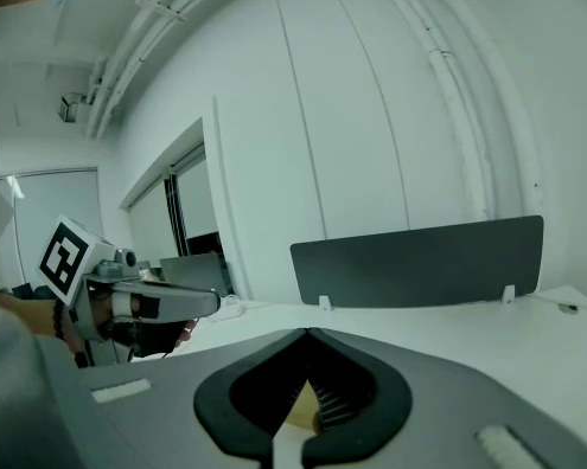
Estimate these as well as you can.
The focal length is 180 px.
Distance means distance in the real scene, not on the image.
Input: what is distance between pixel (147, 264) and pixel (391, 245)
Output: 196 centimetres.
Input: please estimate depth for pixel (335, 310)
Output: 58 centimetres.
Input: Depth of pixel (147, 264) from the viewer?
Output: 146 centimetres.
Input: Please estimate how far pixel (199, 199) lies from pixel (191, 227).
Output: 27 centimetres.
Input: Where along the depth axis is pixel (349, 92), counting from the camera?
Output: 55 centimetres.
Input: Please tell me the depth of pixel (199, 199) as seen from the camera.
Output: 130 centimetres.
